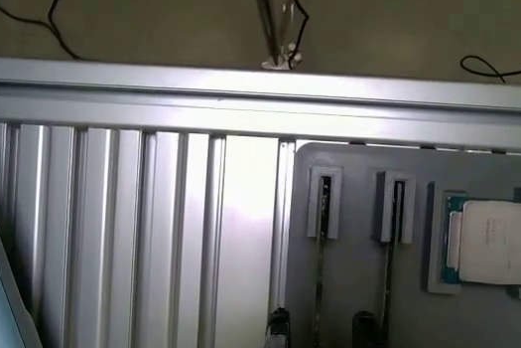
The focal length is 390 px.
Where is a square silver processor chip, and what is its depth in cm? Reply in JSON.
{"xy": [497, 247], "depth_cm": 19.6}
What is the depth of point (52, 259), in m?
0.221
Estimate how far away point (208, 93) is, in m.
0.220
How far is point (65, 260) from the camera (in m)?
0.220
